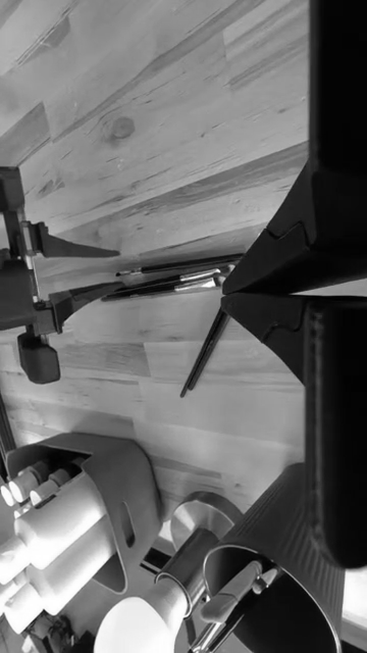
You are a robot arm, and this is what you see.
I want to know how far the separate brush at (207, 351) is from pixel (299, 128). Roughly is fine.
18 centimetres
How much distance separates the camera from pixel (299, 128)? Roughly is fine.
21 centimetres
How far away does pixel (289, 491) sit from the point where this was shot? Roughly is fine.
23 centimetres
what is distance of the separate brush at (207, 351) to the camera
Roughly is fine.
29 centimetres
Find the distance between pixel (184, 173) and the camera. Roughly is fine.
27 centimetres
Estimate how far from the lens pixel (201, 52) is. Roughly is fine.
23 centimetres
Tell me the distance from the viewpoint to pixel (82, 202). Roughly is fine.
34 centimetres
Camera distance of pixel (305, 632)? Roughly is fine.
20 centimetres
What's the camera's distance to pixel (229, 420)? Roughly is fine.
30 centimetres
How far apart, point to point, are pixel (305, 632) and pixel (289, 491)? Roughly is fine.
8 centimetres
